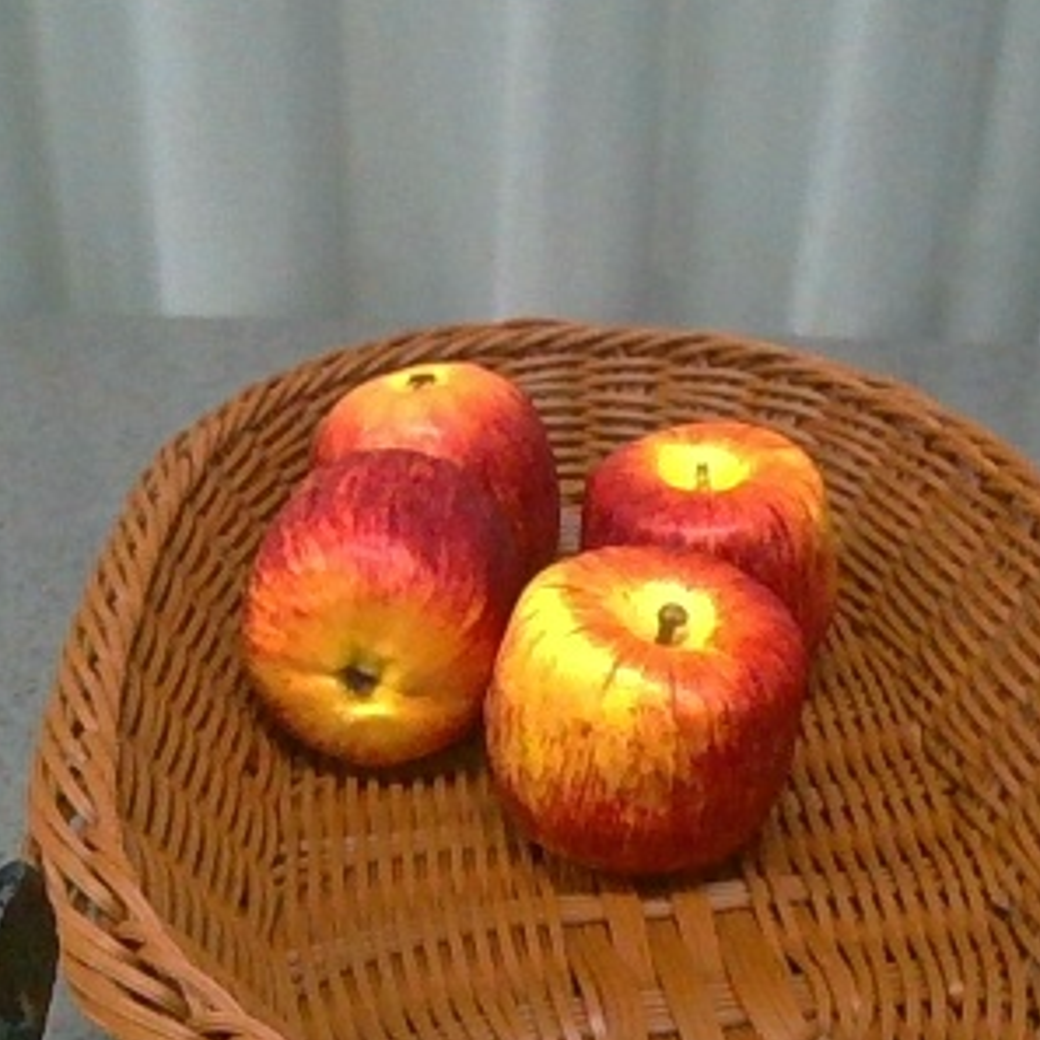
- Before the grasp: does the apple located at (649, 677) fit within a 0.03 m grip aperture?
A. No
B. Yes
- A. No
